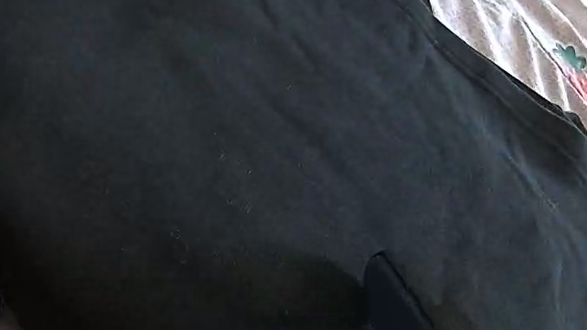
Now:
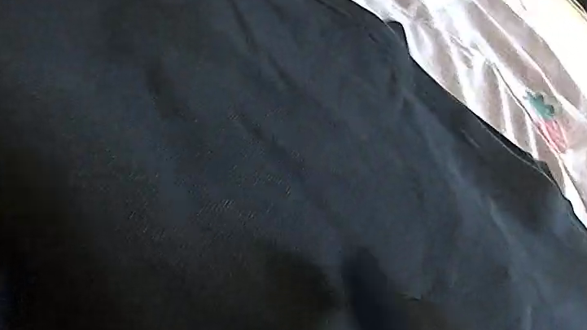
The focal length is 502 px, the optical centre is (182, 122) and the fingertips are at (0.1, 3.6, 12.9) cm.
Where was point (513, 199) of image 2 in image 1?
[543, 152]
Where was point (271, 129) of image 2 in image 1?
[290, 102]
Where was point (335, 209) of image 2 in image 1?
[355, 174]
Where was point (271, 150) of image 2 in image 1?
[290, 123]
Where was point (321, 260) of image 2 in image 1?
[336, 235]
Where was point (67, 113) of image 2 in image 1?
[81, 109]
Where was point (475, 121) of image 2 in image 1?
[502, 76]
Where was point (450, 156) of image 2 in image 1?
[475, 112]
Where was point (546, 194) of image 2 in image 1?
[578, 146]
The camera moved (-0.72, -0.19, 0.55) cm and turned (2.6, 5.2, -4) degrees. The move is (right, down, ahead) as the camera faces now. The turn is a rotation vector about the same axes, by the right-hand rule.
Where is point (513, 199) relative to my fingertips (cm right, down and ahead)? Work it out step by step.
In image 1: (543, 152)
Lens distortion: too large to triangulate
Estimated depth ≈ 19.5 cm
Right of the camera ≈ 15.4 cm
Down from the camera ≈ 3.6 cm
From the fingertips = (right, down, depth) - fingertips = (15.4, 3.6, 19.5) - (0.1, 3.6, 12.9) = (15.3, 0.0, 6.6) cm
Would closing now pinch that exact spot? no
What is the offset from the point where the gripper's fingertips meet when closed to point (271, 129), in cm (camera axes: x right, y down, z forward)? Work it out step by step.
In image 1: (290, 102)
Lens distortion: small
Corrected for the turn = (290, 102) rotated by (-2.6, -5.2, 4) degrees = (243, 131)
Shift in x = 243 - 271 = -28 px
Pixels from centre = 243 - 182 = 61 px
Depth = (focal length × move right - pixels from centre × move ahead) / shift = (502 × (-0.72) - 61 × 0.55) / (-28) = (-361.44 - 33.55) / (-28) = -394.99 / (-28) = 14.1 cm
Right of the camera = (x - centre x) × depth / focal length = (271 - 182) × 14.1 / 502 = 2.5 cm
Down from the camera = (y - centre y) × depth / focal length = (129 - 122) × 14.1 / 502 = 0.2 cm
From the fingertips = (right, down, depth) - fingertips = (2.5, 0.2, 14.1) - (0.1, 3.6, 12.9) = (2.4, -3.4, 1.2) cm
Would closing now pinch that exact spot? no
